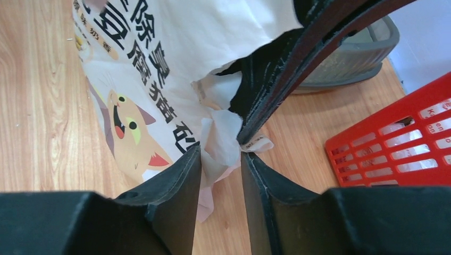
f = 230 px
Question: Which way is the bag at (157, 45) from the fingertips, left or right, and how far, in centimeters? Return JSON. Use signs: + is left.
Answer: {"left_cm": 3.1}

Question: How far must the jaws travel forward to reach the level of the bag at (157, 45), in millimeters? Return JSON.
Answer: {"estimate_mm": 34}

